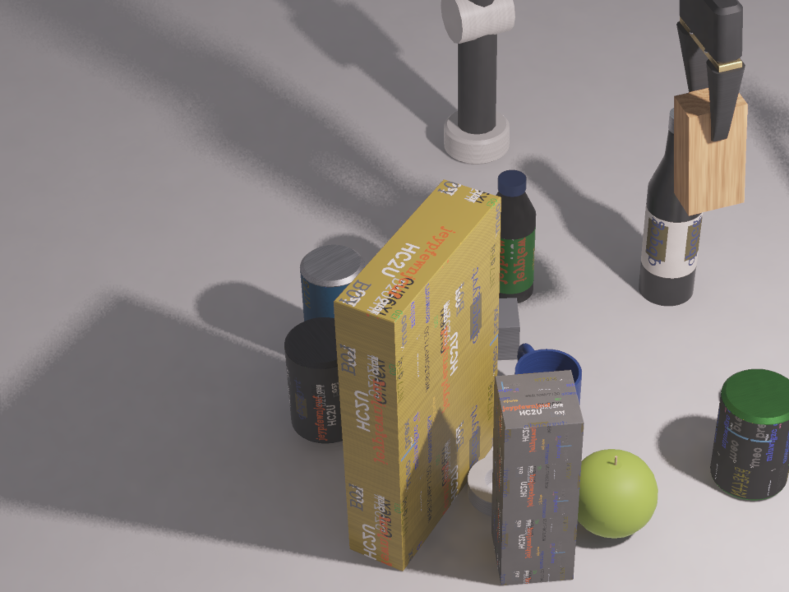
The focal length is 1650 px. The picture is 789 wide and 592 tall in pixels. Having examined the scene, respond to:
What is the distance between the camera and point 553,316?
1784mm

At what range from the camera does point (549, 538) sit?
57.68 inches

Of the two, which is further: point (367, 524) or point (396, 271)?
point (367, 524)

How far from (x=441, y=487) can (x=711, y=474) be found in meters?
0.268

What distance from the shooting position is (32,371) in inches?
68.43

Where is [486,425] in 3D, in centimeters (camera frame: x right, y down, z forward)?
(9.0, 12.6, 160.0)

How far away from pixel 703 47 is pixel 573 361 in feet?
1.182

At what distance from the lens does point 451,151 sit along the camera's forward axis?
2.001 metres

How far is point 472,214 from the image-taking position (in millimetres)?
1424

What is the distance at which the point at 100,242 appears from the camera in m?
1.901

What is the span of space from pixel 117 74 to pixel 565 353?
0.842m

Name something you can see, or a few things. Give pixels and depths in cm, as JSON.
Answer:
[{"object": "box", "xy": [536, 476], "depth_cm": 141.1}]

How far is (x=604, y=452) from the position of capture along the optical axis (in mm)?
1526

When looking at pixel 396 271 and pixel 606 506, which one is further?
pixel 606 506

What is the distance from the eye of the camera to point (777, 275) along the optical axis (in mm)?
1826

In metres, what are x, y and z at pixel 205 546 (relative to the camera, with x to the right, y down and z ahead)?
(-0.177, 0.235, 1.547)

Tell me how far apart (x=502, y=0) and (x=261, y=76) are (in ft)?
1.350

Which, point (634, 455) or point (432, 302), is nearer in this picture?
point (432, 302)
